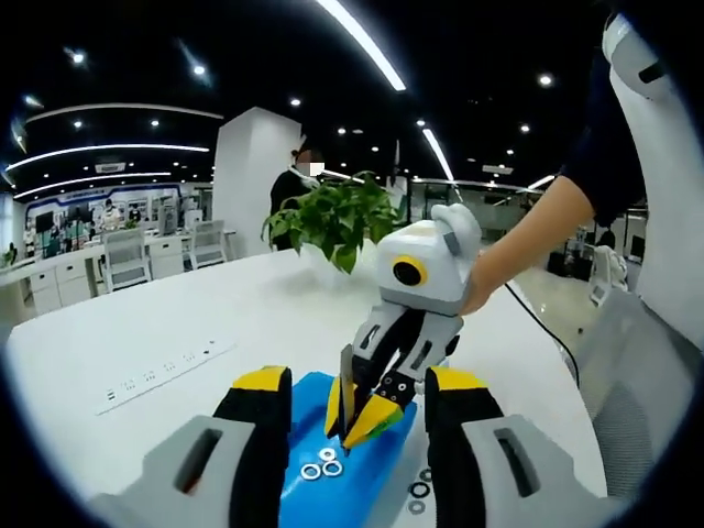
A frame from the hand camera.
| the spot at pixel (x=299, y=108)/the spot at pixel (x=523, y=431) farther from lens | the spot at pixel (x=299, y=108) |
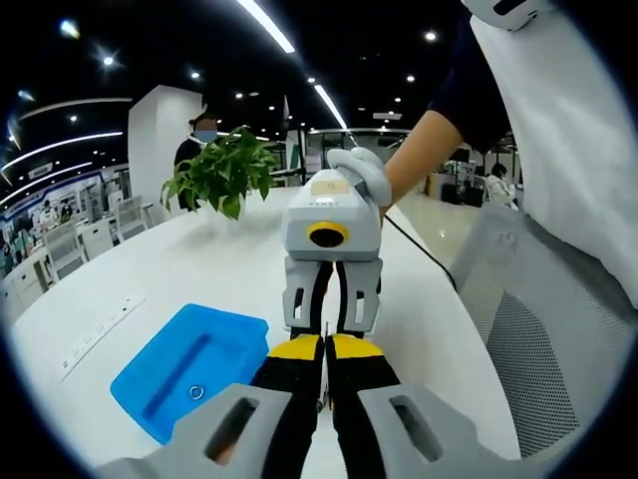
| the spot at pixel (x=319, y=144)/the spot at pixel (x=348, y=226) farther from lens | the spot at pixel (x=319, y=144) |
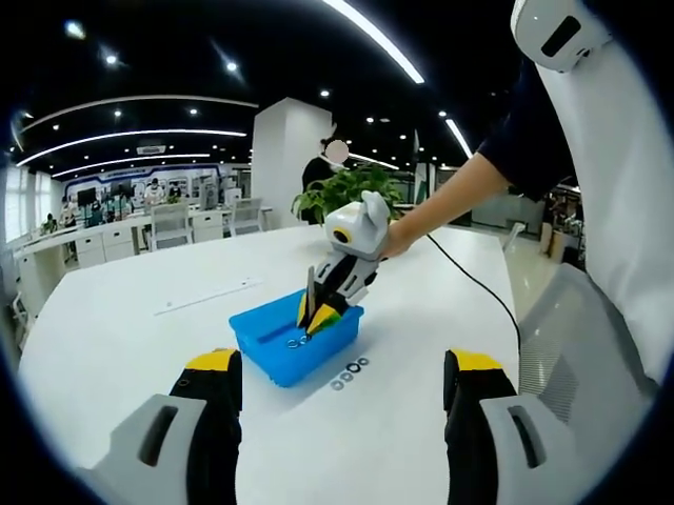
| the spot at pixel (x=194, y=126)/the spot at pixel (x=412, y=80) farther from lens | the spot at pixel (x=194, y=126) |
